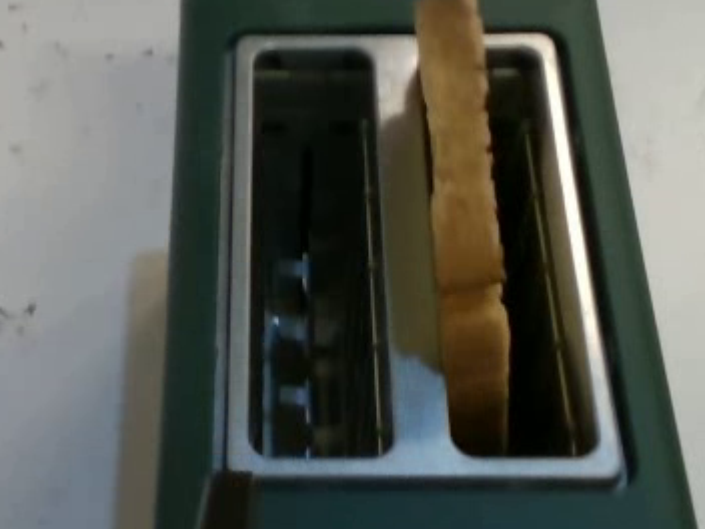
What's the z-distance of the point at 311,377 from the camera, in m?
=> 0.390 m.
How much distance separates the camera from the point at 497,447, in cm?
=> 31.5 cm.
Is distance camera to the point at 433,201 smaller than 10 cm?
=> No.
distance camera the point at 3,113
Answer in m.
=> 0.536 m.
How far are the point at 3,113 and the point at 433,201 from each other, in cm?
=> 32.2 cm.
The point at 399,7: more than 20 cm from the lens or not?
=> Yes.
